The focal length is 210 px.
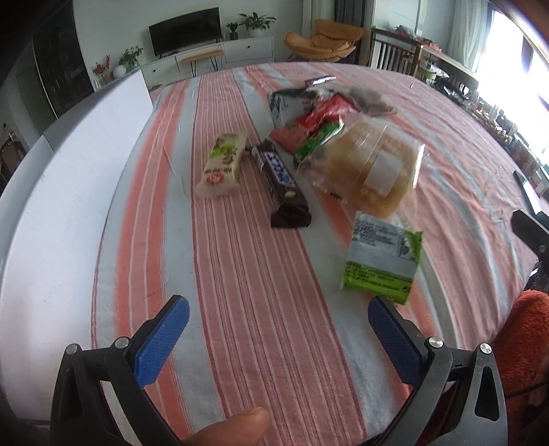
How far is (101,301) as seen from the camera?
5.33 inches

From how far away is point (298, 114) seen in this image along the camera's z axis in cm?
21.5

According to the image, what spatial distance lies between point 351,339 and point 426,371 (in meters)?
0.08

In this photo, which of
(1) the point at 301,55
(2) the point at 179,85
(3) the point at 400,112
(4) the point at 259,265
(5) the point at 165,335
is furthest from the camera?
(1) the point at 301,55

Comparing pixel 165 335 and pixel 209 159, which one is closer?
pixel 165 335

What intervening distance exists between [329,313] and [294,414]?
0.07 metres

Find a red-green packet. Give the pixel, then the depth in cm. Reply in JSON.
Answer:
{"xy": [316, 134], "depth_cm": 20.7}

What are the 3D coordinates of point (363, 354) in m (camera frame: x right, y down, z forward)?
(0.058, 0.079, 0.119)

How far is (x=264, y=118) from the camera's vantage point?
267mm

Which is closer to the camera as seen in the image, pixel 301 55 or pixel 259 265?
pixel 259 265

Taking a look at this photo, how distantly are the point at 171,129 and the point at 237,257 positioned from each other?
0.827 feet

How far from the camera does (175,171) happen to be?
0.702 feet

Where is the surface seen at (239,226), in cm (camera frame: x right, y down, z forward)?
(-3.2, -0.9, 17.3)

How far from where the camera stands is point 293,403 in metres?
0.10

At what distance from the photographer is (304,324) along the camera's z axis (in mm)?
133

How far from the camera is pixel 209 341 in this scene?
0.13m

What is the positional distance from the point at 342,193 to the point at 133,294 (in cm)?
19.3

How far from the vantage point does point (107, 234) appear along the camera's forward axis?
172 millimetres
